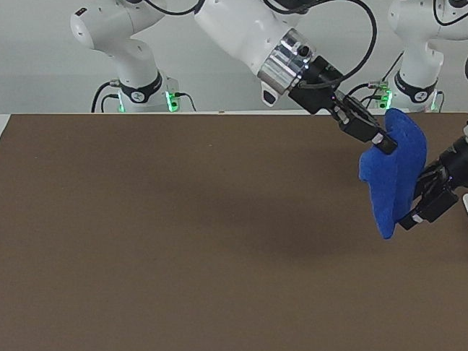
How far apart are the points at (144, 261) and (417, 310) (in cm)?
58.9
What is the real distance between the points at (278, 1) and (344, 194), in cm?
54.1
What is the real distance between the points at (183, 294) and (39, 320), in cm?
28.7
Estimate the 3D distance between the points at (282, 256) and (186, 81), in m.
1.203
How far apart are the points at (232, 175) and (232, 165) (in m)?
0.033
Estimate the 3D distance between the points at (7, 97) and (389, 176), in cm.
189.3
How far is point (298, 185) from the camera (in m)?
1.102
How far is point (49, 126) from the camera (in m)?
1.205
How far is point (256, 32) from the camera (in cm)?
60.6
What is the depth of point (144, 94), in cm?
128.0
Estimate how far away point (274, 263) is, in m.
0.973
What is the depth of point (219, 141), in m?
1.185
